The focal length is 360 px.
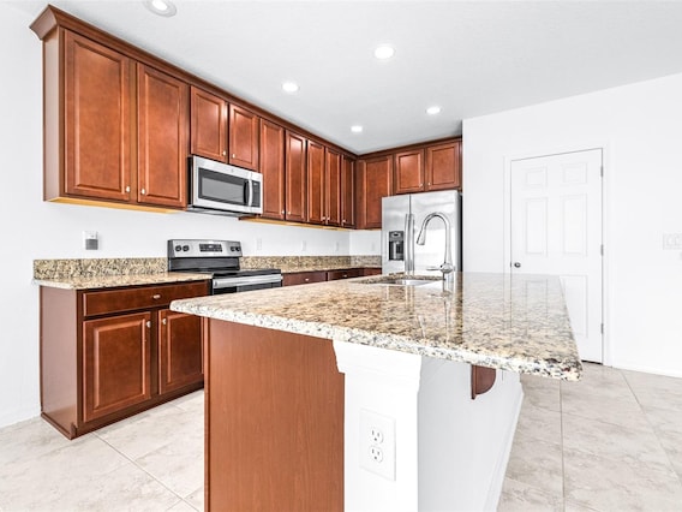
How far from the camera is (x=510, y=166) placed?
139 inches

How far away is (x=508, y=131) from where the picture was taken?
11.6ft

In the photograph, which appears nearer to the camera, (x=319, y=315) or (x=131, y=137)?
(x=319, y=315)

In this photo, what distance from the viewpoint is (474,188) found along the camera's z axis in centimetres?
372

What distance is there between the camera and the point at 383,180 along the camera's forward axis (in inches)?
179

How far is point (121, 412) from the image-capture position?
6.81ft

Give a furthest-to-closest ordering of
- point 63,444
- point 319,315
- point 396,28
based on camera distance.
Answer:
point 396,28 → point 63,444 → point 319,315

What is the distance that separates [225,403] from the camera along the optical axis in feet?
3.31

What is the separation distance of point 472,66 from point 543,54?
1.52ft

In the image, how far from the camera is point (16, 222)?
6.86 ft

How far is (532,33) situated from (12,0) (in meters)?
3.04

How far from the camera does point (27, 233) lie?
7.02ft

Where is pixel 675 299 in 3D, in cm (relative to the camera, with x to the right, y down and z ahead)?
(264, 35, 285)

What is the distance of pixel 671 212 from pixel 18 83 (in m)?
4.64

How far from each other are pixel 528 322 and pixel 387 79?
2.65 metres

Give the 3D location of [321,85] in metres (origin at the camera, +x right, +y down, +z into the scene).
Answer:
(-0.16, -1.40, 2.97)

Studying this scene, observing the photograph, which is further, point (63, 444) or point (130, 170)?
point (130, 170)

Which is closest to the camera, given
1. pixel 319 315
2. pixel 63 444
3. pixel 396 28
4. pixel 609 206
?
pixel 319 315

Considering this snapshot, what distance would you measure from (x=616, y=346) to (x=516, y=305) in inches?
115

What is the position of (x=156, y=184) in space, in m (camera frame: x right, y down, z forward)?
(-1.29, -0.50, 2.50)

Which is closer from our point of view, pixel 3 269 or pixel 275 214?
pixel 3 269

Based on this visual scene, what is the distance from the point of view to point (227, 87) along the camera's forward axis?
2966mm

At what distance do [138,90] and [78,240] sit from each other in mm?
1073
